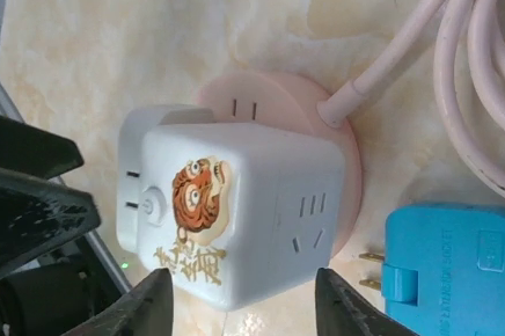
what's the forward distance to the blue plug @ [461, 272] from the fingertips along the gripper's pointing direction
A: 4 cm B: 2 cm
B
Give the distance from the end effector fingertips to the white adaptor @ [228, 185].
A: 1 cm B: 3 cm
B
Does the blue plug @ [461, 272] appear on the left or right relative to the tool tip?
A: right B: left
A
